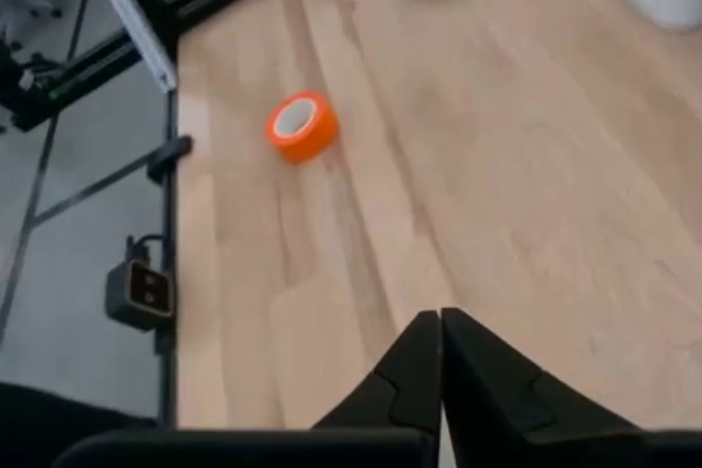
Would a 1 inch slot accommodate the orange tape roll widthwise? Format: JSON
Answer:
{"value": false}
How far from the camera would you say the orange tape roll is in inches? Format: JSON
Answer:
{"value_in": 17}
